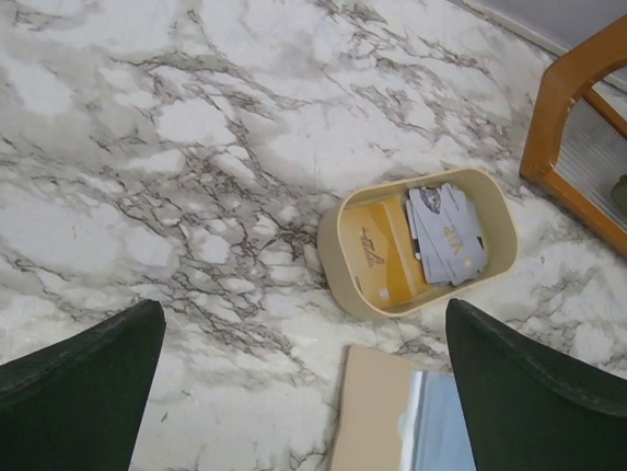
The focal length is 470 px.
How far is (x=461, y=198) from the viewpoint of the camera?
17.73 inches

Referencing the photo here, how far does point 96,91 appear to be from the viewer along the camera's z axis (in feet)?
1.11

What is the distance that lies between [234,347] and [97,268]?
0.10 metres

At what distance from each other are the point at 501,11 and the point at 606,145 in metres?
0.21

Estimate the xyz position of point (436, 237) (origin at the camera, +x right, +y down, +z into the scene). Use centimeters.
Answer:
(11.0, 0.2, 42.3)

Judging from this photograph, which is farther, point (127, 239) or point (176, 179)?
point (176, 179)

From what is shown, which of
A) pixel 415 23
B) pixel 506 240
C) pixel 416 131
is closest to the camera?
pixel 506 240

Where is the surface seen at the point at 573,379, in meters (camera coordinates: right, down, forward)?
(0.046, 0.025, 0.081)

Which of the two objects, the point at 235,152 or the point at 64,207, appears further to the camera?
the point at 235,152

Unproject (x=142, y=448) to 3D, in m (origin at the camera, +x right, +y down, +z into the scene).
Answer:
(-0.106, 0.132, 0.291)

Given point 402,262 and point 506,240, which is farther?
point 506,240

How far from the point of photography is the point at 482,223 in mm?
456

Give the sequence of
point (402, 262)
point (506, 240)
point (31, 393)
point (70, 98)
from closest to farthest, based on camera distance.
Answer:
point (31, 393)
point (70, 98)
point (402, 262)
point (506, 240)

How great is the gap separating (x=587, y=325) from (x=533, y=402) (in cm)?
50.3

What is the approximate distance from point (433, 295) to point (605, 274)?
28.3 cm

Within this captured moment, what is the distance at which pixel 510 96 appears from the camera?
1.812ft

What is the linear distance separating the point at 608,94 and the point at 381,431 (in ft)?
1.92

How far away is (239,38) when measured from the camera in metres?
0.40

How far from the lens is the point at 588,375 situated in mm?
84

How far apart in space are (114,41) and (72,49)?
30 mm

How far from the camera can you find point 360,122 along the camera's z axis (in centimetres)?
43.9

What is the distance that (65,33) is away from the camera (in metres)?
0.34

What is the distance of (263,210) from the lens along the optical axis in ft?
1.22
